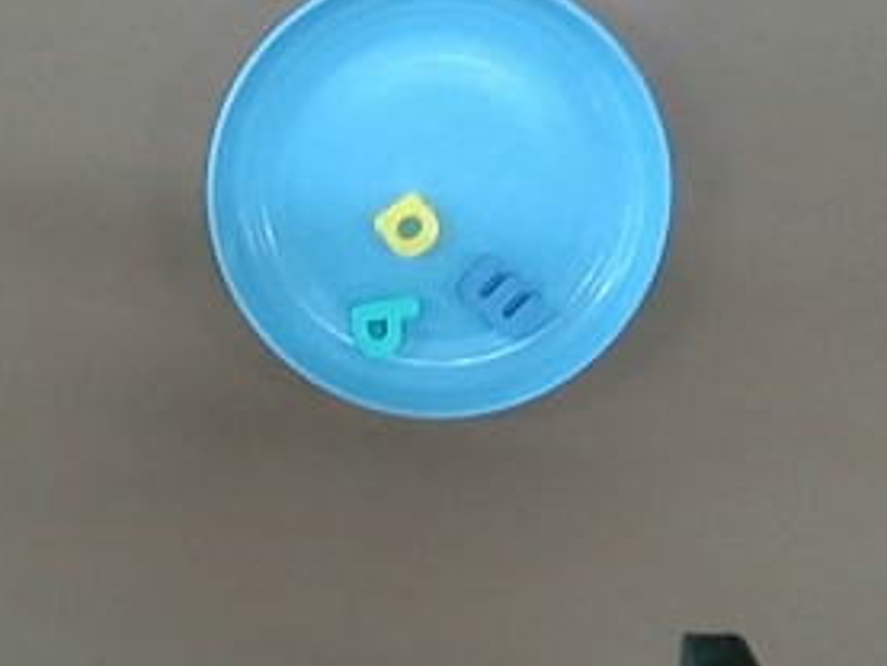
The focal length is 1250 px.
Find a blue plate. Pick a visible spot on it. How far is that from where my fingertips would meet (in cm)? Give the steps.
Where the fingertips would meet: at (319, 662), depth ≈ 16.4 cm
Blue plate: at (446, 84), depth ≈ 54.0 cm
Forward = object depth - fingertip depth = 54.0 - 16.4 = 37.6 cm
Right of the fingertips ≈ 3.2 cm
Down from the fingertips ≈ -10.9 cm
Total distance = sqrt(forward^2 + right^2 + down^2) = sqrt(37.6^2 + 3.2^2 + (-10.9)^2) = 39.3 cm
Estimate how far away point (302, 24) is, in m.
0.520
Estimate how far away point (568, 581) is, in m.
0.583
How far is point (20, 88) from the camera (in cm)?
54.8
